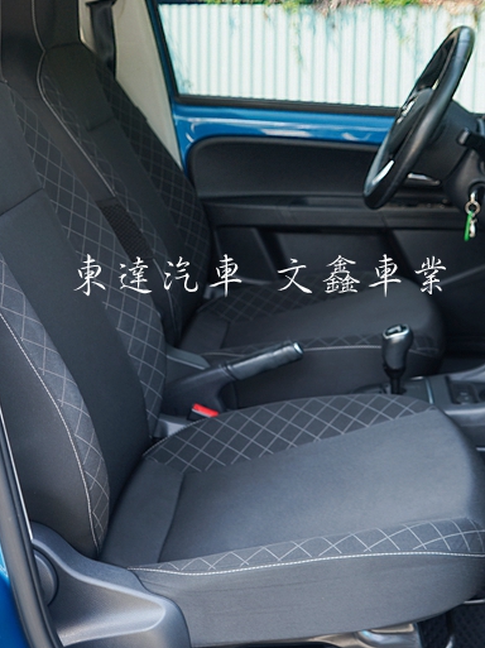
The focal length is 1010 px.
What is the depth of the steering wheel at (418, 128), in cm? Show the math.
Edges: (469, 27), (369, 207)
Physical span: about 38.1 cm
Span in pixels = sqrt((469 - 369)^2 + (207 - 27)^2) = 206 px
Distance = focal length * physical span / span in pixels = 1010 * 38.1 / 206 = 186.8 cm
